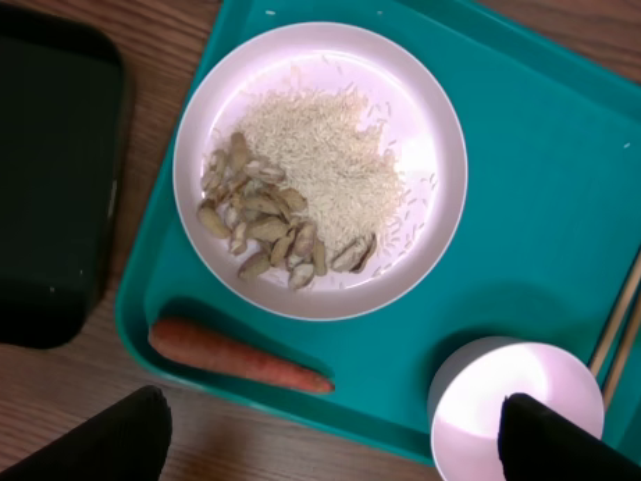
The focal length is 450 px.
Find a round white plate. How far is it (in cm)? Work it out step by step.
Pixel: (327, 56)
Opposite edges: (174, 170), (466, 170)
Size in the image = 466 − 174 = 292 px
True size ≈ 18.6 cm
Distance from the camera = focal length × true size / size in the image = 450 × 18.6 / 292 = 28.7 cm
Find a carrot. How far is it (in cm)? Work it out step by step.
Pixel: (188, 342)
Opposite edges: (152, 330), (320, 393)
Size in the image = √((320 − 152)² + (393 − 330)²) = 179 px
True size ≈ 11.9 cm
Distance from the camera = focal length × true size / size in the image = 450 × 11.9 / 179 = 29.9 cm
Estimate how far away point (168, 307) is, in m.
0.31
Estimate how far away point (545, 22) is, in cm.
30.8
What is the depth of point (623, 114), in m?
0.32
